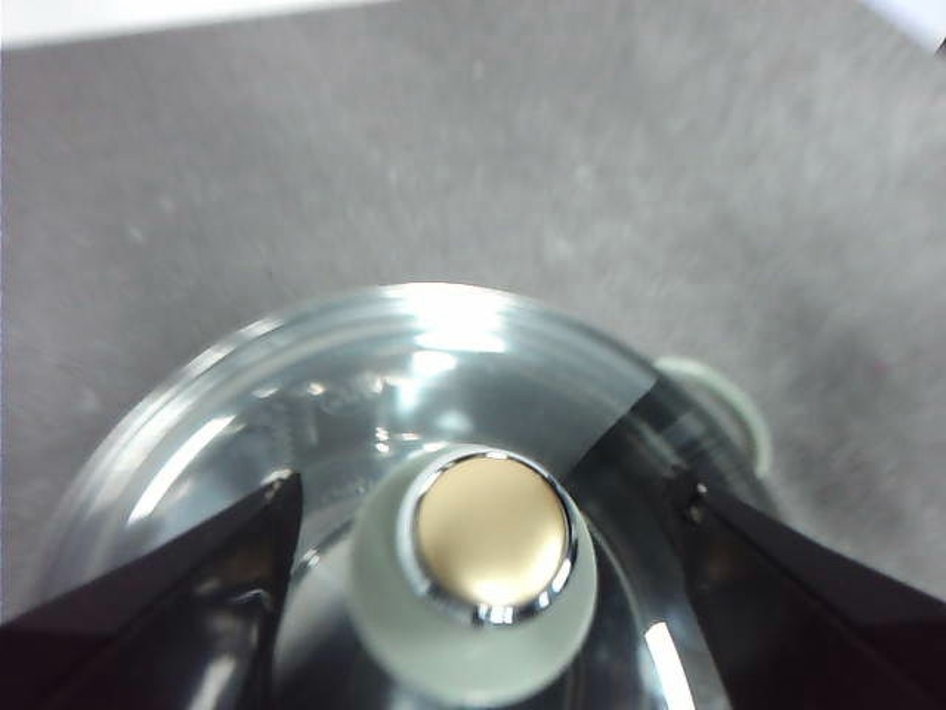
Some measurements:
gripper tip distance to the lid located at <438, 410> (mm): 153
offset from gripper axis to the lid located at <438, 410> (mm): left by 19 / down by 49
